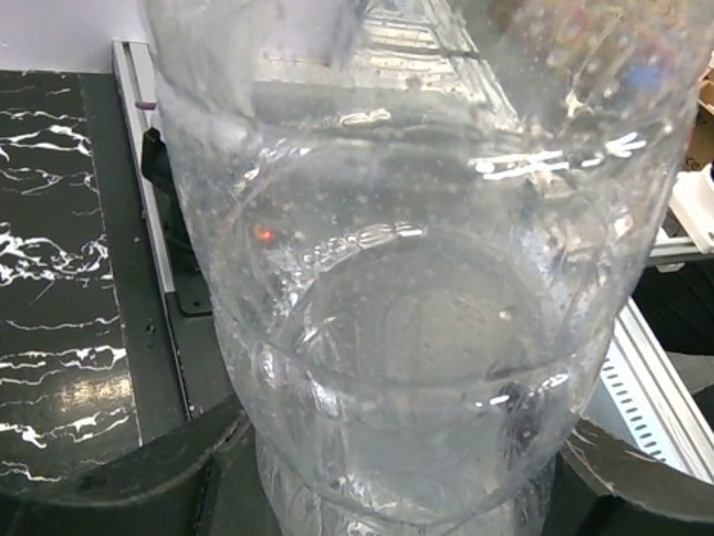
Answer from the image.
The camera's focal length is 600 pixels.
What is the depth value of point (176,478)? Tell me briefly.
Seen from the camera, point (176,478) lies at a depth of 7.4 centimeters.

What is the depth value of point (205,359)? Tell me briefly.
Seen from the camera, point (205,359) lies at a depth of 56.9 centimeters.

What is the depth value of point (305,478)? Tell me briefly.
Seen from the camera, point (305,478) lies at a depth of 9.0 centimeters.

